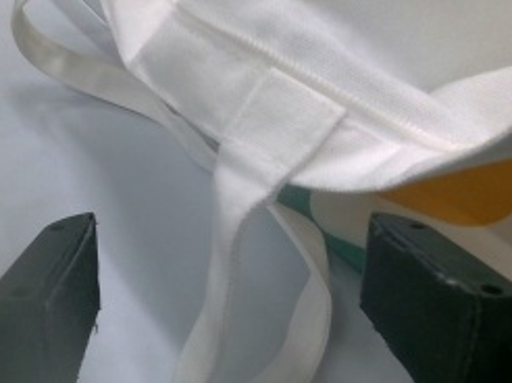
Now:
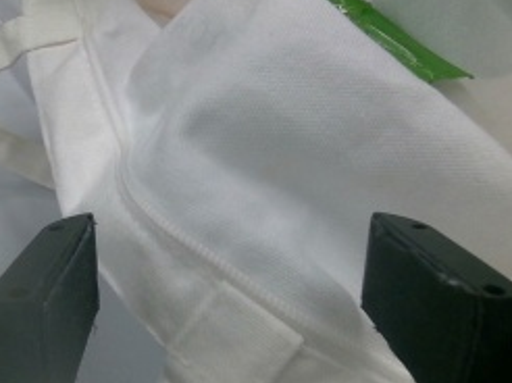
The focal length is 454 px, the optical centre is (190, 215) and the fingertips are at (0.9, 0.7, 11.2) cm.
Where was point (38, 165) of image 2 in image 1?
[92, 77]
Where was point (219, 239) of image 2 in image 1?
[268, 32]
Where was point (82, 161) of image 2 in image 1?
[140, 23]
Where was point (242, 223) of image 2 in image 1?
[288, 16]
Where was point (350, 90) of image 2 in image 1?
out of view
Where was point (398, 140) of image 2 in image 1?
out of view
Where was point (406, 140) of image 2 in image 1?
out of view
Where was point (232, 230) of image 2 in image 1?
[279, 22]
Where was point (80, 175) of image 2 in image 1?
[138, 33]
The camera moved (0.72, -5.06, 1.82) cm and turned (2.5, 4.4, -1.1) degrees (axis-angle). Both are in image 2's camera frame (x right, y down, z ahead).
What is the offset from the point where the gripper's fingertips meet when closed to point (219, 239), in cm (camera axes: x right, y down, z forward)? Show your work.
In image 1: (268, 32)
Lens distortion: small
With the camera's turn undone = (268, 32) rotated by (-2.5, -4.4, 1.1) degrees = (235, 58)
Disparity in y = 58 − 239 = -181 px
Pixels from centre = 58 − 215 = -157 px
Depth = (focal length × move down − pixels from centre × move ahead) ÷ disparity = (454 × (-5.06) − (-157) × 1.82) ÷ (-181) = (-2297.24 − (-285.74)) ÷ (-181) = -2011.5 ÷ (-181) = 11.1 cm
Right of the camera = (x − centre x) × depth ÷ focal length = (219 − 190) × 11.1 ÷ 454 = 0.7 cm
Down from the camera = (y − centre y) × depth ÷ focal length = (239 − 215) × 11.1 ÷ 454 = 0.6 cm
Offset = (right, down, depth) − fingertips = (0.7, 0.6, 11.1) − (0.9, 0.7, 11.2) = (-0.2, -0.1, -0.1) cm
Between the fingers? yes
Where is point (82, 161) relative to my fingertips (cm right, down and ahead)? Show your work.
In image 1: (140, 23)
Lens distortion: small
With the camera's turn undone = (140, 23) rotated by (-2.5, -4.4, 1.1) degrees = (109, 43)
Disparity in y = 43 − 161 = -118 px
Pixels from centre = 43 − 215 = -172 px
Depth = (focal length × move down − pixels from centre × move ahead) ÷ disparity = (454 × (-5.06) − (-172) × 1.82) ÷ (-118) = (-2297.24 − (-313.04)) ÷ (-118) = -1984.2 ÷ (-118) = 16.8 cm
Right of the camera = (x − centre x) × depth ÷ focal length = (82 − 190) × 16.8 ÷ 454 = -4.0 cm
Down from the camera = (y − centre y) × depth ÷ focal length = (161 − 215) × 16.8 ÷ 454 = -2.0 cm
Offset = (right, down, depth) − fingertips = (-4.0, -2.0, 16.8) − (0.9, 0.7, 11.2) = (-4.9, -2.7, 5.6) cm
Between the fingers? no
